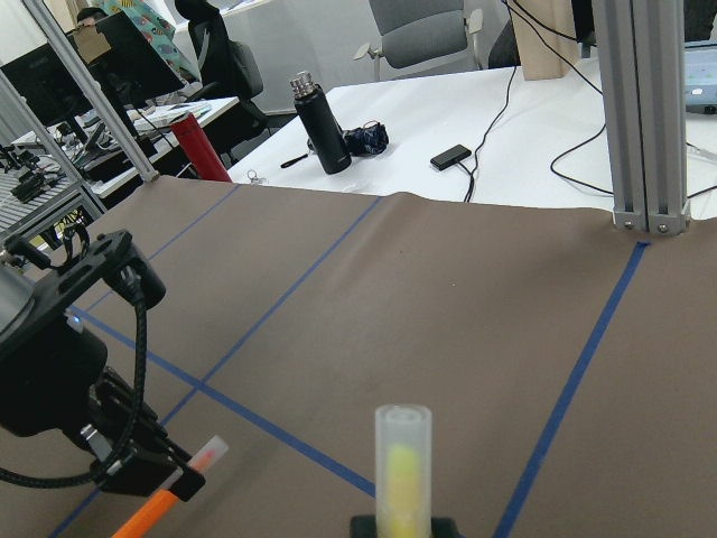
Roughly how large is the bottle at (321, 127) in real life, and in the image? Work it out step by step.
Actual size ≈ 22.8 cm
Endpoints: (297, 74), (341, 169)
Size in the image = √((341 - 297)² + (169 - 74)²) = 105 px
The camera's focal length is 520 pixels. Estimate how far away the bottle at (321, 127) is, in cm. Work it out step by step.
Distance from the camera = focal length × actual size / size in the image = 520 × 22.8 / 105 = 112.9 cm
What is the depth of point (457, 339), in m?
0.54
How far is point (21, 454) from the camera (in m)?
0.67
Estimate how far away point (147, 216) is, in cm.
116.5
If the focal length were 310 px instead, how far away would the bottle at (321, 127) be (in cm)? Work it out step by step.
Distance from the camera = focal length × actual size / size in the image = 310 × 22.8 / 105 = 67.3 cm
